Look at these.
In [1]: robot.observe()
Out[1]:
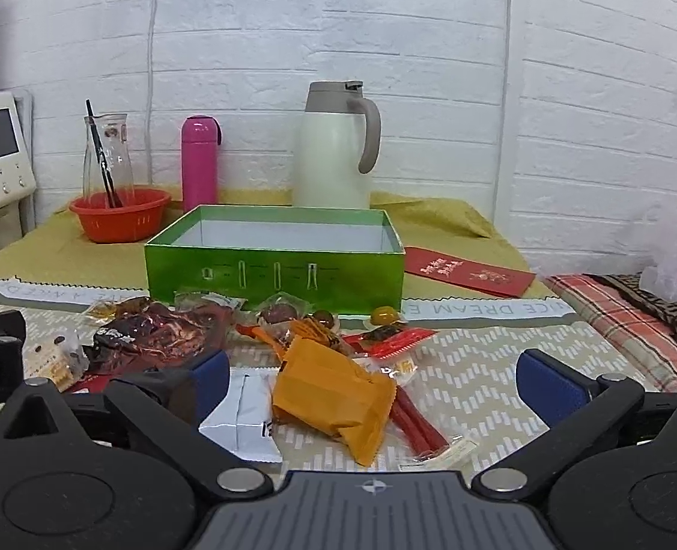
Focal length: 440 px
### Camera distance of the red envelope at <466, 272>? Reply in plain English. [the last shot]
The picture puts the red envelope at <466, 272> at a depth of 60.6 cm.

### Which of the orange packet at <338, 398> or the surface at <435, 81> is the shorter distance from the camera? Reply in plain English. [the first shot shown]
Out of the orange packet at <338, 398> and the surface at <435, 81>, closest to the camera is the orange packet at <338, 398>.

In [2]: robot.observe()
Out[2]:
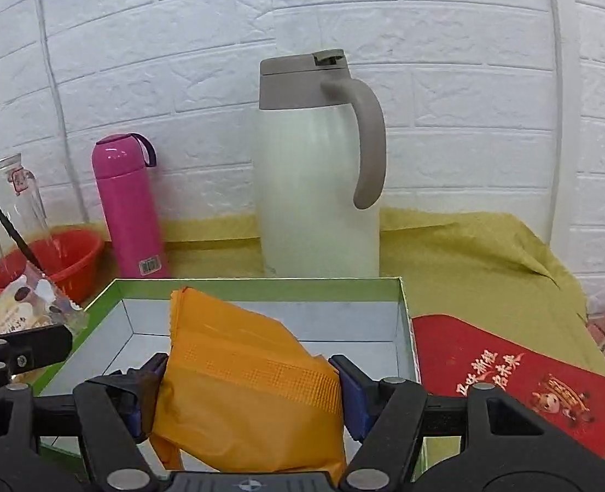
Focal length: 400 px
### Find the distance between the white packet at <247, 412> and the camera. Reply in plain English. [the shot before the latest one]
Along the camera's viewing axis, the white packet at <247, 412> is 28.0 cm out.

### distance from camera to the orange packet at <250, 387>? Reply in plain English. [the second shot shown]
In camera coordinates, the orange packet at <250, 387> has a depth of 10.4 cm.

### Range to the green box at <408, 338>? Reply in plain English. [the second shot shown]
Seen from the camera, the green box at <408, 338> lies at a depth of 27.5 cm.

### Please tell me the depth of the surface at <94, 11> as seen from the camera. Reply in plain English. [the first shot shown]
Looking through the camera, the surface at <94, 11> is about 67.9 cm away.

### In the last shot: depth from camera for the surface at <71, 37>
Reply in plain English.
The distance from the camera to the surface at <71, 37> is 43.9 cm.

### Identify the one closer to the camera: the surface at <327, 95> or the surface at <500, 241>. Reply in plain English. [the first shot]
Of the two, the surface at <327, 95> and the surface at <500, 241>, the one nearest the camera is the surface at <327, 95>.

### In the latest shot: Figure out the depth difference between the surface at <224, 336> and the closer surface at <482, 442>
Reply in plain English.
Subtracting the depth of the surface at <482, 442> from that of the surface at <224, 336> gives 5.4 cm.

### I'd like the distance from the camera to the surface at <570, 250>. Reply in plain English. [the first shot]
Judging by eye, the surface at <570, 250> is 86.8 cm from the camera.

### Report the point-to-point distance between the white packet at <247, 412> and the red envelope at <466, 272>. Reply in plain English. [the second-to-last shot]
Straight-line distance, the white packet at <247, 412> to the red envelope at <466, 272>: 41.4 cm.

